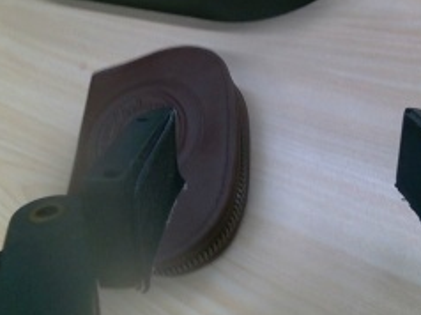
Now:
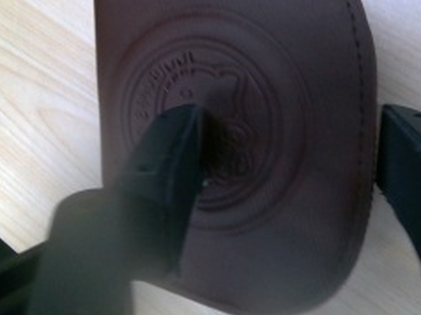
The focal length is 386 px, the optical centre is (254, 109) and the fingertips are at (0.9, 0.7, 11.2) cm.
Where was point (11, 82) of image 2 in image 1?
[8, 172]
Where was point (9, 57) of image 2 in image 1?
[14, 155]
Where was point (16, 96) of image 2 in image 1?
[9, 181]
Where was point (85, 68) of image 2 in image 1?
[69, 151]
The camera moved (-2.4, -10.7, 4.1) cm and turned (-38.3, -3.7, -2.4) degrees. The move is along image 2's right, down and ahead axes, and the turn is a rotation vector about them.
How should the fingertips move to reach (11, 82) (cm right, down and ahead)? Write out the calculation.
In image 1: (8, 172)
Lens distortion: small
With the camera's turn undone = (8, 172) rotated by (38.3, 3.7, 2.4) degrees = (15, -114)
Shift in y = -114 - 82 = -196 px
Pixels from centre = -114 - 109 = -223 px
Depth = (focal length * move down - pixels from centre * move ahead) / shift = (386 * (-10.7) - (-223) * 4.1) / (-196) = (-4130.2 - (-914.3)) / (-196) = -3215.9 / (-196) = 16.4 cm
Right of the camera = (x - centre x) * depth / focal length = (11 - 254) * 16.4 / 386 = -10.3 cm
Down from the camera = (y - centre y) * depth / focal length = (82 - 109) * 16.4 / 386 = -1.1 cm
Offset = (right, down, depth) - fingertips = (-10.3, -1.1, 16.4) - (0.9, 0.7, 11.2) = (-11.2, -1.8, 5.2) cm
Is that point where the fingertips would close? no
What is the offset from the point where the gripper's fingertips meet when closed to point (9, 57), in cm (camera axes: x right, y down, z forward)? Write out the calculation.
In image 1: (14, 155)
Lens distortion: small
With the camera's turn undone = (14, 155) rotated by (38.3, 3.7, 2.4) degrees = (15, -136)
Shift in y = -136 - 57 = -193 px
Pixels from centre = -136 - 109 = -245 px
Depth = (focal length * move down - pixels from centre * move ahead) / shift = (386 * (-10.7) - (-245) * 4.1) / (-193) = (-4130.2 - (-1004.5)) / (-193) = -3125.7 / (-193) = 16.2 cm
Right of the camera = (x - centre x) * depth / focal length = (9 - 254) * 16.2 / 386 = -10.3 cm
Down from the camera = (y - centre y) * depth / focal length = (57 - 109) * 16.2 / 386 = -2.2 cm
Offset = (right, down, depth) - fingertips = (-10.3, -2.2, 16.2) - (0.9, 0.7, 11.2) = (-11.2, -2.9, 5.0) cm
Is that point where the fingertips would close? no
